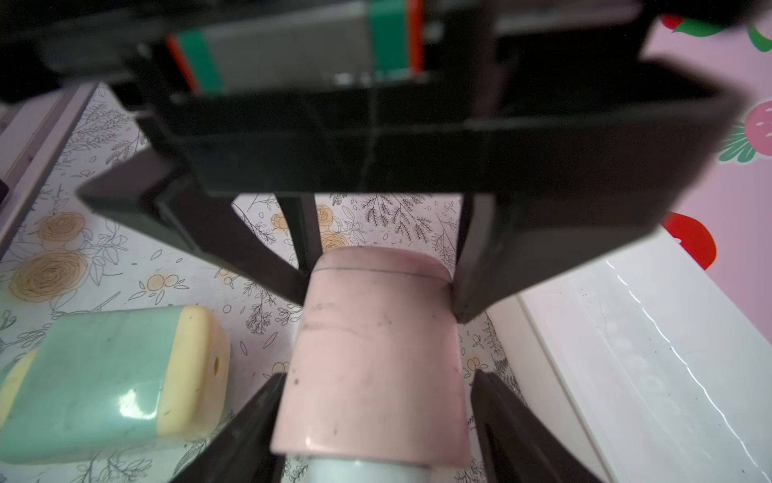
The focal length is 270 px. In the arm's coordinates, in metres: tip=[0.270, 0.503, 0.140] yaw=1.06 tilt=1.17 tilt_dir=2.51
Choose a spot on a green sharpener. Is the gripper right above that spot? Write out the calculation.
Green sharpener: at (112, 385)
Spot straight below the gripper: (382, 391)
Offset right in the picture ≈ -0.102 m
Offset up in the picture ≈ 0.005 m
Picture right, in the arm's axes = (cos(yaw), sin(yaw)) = (cos(1.06), sin(1.06)) = (0.489, 0.872)
Picture up, in the arm's axes = (-sin(yaw), cos(yaw)) = (-0.872, 0.489)
Move = offset right · picture right + offset up · picture up = -0.102 · (0.489, 0.872) + 0.005 · (-0.872, 0.489) = (-0.054, -0.086) m
Goal = tip + move = (0.270, 0.503) + (-0.054, -0.086) = (0.216, 0.417) m
Distance to move = √((-0.054)² + (-0.086)²) = 0.102 m
Lined up (within 0.02 m)? 0.102 ≥ 0.02, so no
